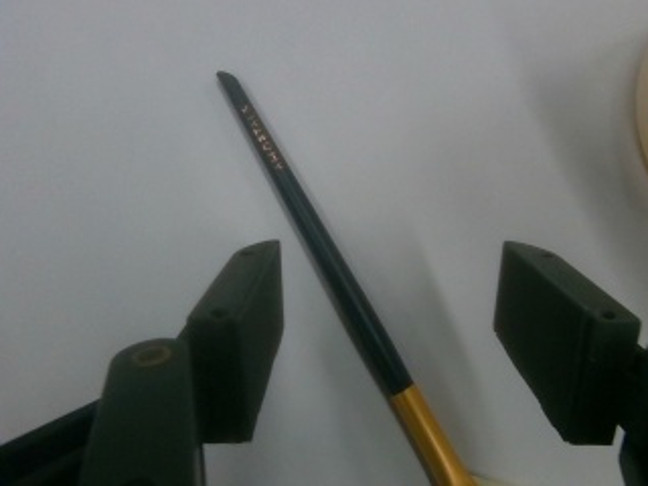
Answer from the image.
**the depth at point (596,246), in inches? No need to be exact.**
5 in.

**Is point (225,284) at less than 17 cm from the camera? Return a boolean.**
True

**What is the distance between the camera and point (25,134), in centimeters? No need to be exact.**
13 cm.

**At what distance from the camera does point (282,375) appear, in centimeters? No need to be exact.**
12 cm.

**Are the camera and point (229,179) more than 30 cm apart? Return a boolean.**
False

